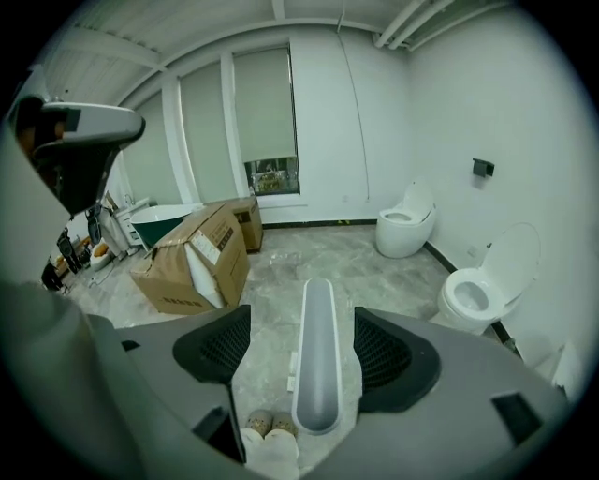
Tell me if pixel (252, 367) is beyond 40 centimetres from the camera.
Yes
Say the depth of pixel (227, 294). Answer in a sentence.
The camera is 79.8 centimetres from pixel (227, 294).
What's nearer the camera in this picture, pixel (251, 356) or pixel (238, 148)? Tell me briefly.
pixel (251, 356)
